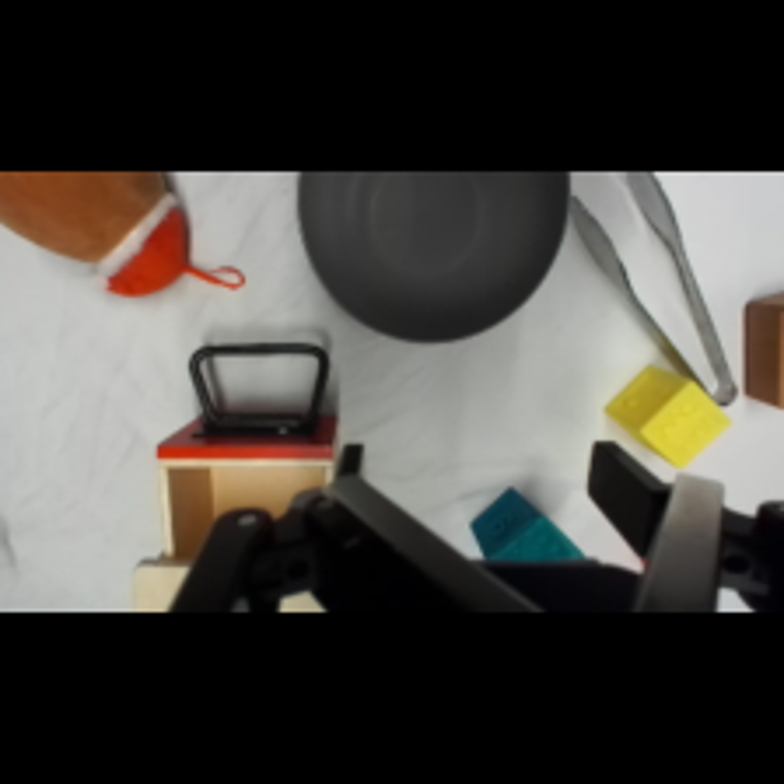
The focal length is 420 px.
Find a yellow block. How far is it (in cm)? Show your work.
Location: (666, 411)
Endpoints: (640, 444), (699, 385)
Size in pixels = √((699 − 640)² + (444 − 385)²) = 83 px
Actual size ≈ 6.5 cm
Depth = focal length × actual size ÷ size in pixels = 420 × 6.5 ÷ 83 = 32.9 cm
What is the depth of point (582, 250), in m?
0.351
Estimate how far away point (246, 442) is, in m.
0.302
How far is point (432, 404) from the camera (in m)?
0.381
